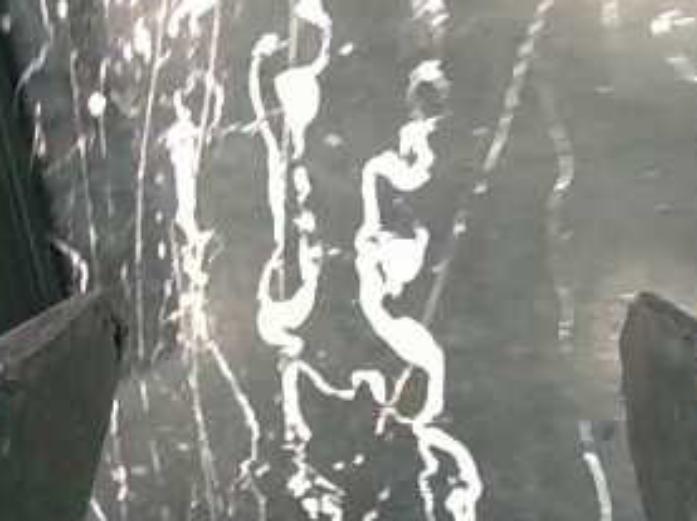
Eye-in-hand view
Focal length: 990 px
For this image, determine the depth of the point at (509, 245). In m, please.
0.302 m from the camera.
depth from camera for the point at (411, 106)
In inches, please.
Maybe 12.0 in.
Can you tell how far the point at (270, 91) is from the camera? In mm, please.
That's 323 mm.
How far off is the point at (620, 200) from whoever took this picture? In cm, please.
Its depth is about 28.5 cm.
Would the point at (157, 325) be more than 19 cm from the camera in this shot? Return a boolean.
True
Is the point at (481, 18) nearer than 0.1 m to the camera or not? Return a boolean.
False
